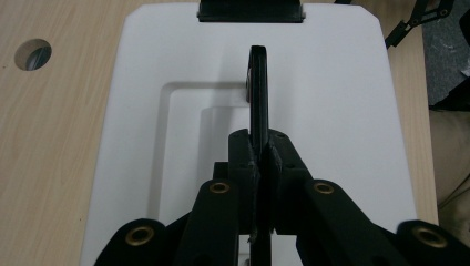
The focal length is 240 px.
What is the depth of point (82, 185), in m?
0.277
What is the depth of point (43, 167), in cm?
28.3
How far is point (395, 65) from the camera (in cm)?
30.7
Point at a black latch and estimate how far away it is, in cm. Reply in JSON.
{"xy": [268, 11], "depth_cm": 14.4}
